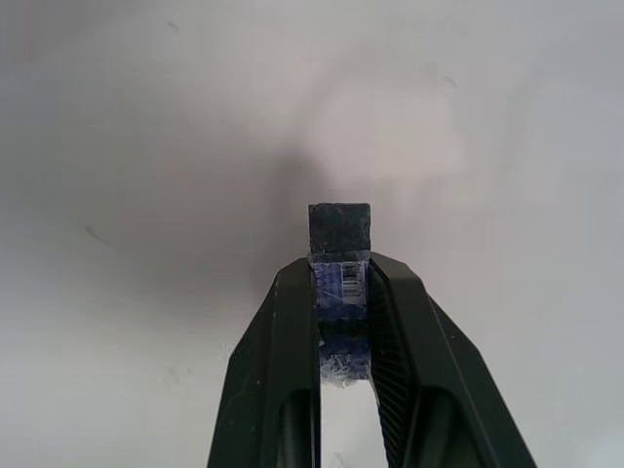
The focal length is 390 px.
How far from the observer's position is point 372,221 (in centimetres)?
11.4

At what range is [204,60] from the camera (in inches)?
4.13

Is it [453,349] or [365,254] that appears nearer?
[453,349]

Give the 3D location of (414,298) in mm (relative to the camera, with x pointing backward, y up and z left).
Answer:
(-72, -12, -20)

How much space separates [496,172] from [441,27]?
48 millimetres

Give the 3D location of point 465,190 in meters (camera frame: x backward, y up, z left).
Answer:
(-0.119, 0.014, -0.049)

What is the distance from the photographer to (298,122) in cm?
11.0

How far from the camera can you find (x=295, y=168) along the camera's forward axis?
110 millimetres

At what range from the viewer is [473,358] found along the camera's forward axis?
0.214ft

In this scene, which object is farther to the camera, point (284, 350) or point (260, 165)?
point (260, 165)

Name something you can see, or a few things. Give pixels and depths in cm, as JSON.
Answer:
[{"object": "small dark blue block", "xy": [339, 225], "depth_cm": 9.3}]

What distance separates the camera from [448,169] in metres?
0.118

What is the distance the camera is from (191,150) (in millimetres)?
106

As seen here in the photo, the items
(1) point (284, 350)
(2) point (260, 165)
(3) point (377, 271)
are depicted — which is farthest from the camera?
(2) point (260, 165)

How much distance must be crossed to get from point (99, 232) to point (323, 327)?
0.213 ft

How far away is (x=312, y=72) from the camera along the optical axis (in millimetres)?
110

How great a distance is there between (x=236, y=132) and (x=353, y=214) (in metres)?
0.041
